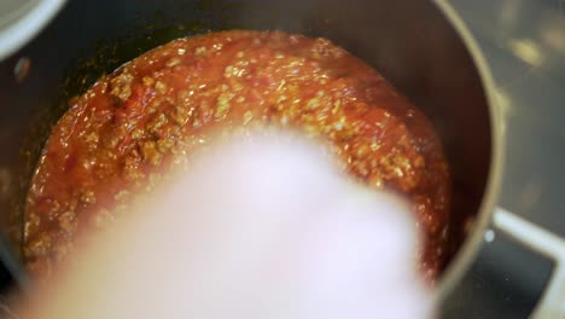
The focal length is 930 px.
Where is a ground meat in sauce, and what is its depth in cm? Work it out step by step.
Pixel: (234, 100)
Edges: (46, 148), (423, 115)
Size in the image = √((423 - 46)² + (148 - 115)²) = 378 px
Physical size ≈ 19.5 cm
Distance from the camera = focal length × physical size / size in the image = 930 × 19.5 / 378 = 48.0 cm
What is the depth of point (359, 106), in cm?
48.3
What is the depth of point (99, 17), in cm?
47.9
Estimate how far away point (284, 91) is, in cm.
48.8
